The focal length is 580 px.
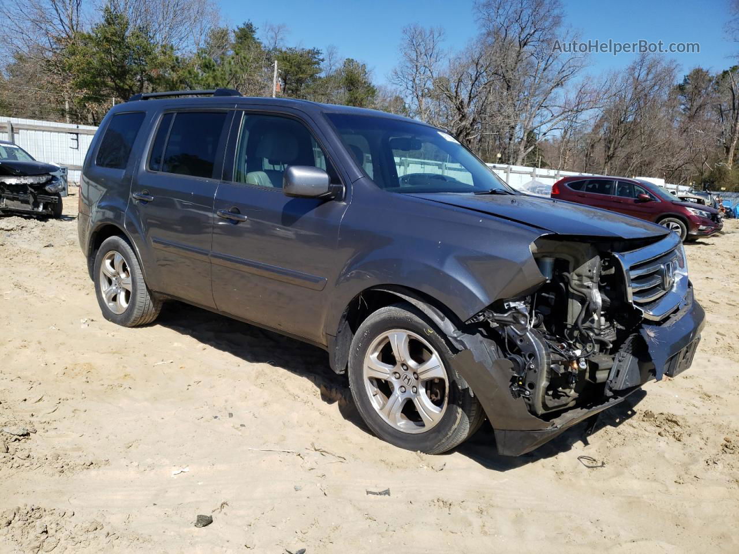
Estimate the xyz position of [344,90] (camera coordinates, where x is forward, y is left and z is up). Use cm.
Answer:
(4934, 210, 1591)

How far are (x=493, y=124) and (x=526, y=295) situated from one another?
3841cm

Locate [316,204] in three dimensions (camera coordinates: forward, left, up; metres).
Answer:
(3.63, 0.33, 0.46)

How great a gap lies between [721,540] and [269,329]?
2.88 m

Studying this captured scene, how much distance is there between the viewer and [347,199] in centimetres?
353

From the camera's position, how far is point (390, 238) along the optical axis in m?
3.27

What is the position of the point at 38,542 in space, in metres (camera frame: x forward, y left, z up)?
(2.41, 1.38, -1.11)

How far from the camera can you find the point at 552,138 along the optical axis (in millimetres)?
45750

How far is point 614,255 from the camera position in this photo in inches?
120

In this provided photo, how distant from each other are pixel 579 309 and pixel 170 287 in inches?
126

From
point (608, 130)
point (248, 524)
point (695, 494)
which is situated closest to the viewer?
point (248, 524)

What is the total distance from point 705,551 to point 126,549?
102 inches

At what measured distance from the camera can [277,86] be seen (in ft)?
129

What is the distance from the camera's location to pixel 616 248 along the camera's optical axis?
10.2 ft

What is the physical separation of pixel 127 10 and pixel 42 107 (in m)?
8.08

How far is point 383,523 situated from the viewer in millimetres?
2723

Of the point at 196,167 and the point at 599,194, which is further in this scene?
the point at 599,194

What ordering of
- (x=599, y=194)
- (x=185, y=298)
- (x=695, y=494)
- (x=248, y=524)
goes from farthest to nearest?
(x=599, y=194) > (x=185, y=298) > (x=695, y=494) > (x=248, y=524)

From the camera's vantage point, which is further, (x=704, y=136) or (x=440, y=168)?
(x=704, y=136)

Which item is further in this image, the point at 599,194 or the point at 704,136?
the point at 704,136

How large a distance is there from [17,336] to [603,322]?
14.7ft

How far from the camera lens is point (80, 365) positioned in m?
4.34

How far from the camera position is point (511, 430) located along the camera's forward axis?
293 cm
